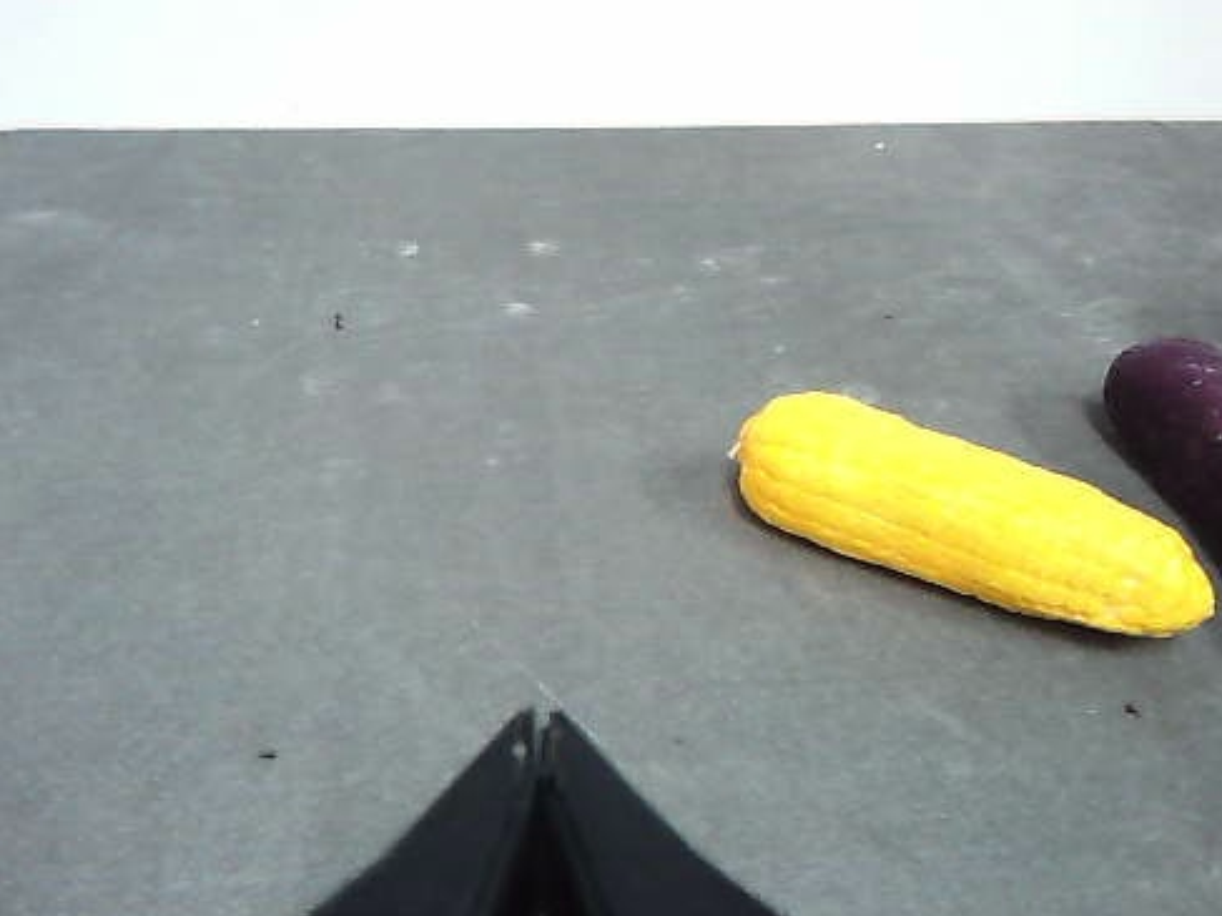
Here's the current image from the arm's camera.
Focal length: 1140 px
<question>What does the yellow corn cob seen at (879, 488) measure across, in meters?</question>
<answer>Approx. 0.042 meters.</answer>
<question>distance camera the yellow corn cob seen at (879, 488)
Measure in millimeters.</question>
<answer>Approx. 321 millimeters.</answer>
